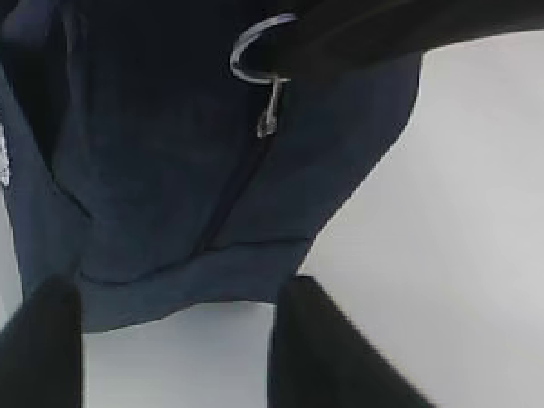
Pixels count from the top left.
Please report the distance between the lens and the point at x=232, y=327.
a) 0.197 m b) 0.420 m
b)

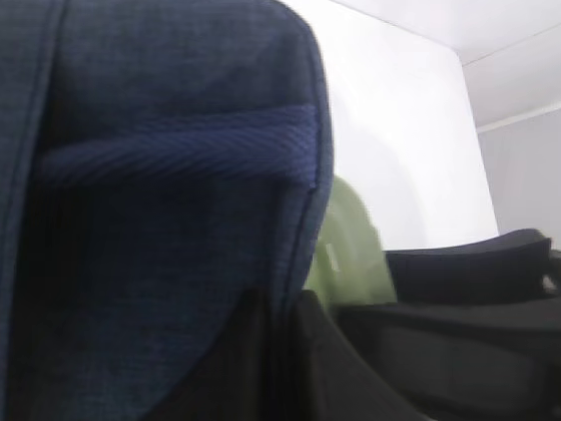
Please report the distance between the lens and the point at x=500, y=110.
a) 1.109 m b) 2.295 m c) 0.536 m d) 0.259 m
a)

